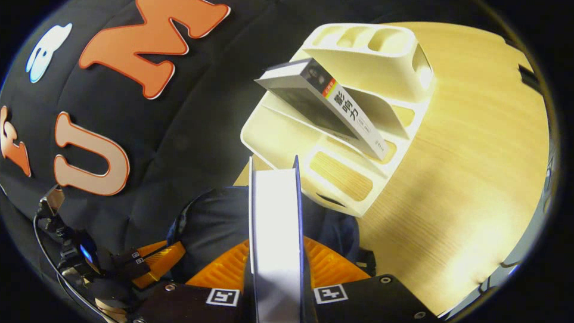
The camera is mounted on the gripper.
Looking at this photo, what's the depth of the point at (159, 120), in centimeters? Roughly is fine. 39 cm
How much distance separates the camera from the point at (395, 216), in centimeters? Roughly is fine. 28 cm
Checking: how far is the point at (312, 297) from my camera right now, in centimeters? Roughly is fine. 7 cm
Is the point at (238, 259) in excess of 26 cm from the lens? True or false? false
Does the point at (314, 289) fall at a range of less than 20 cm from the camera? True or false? true
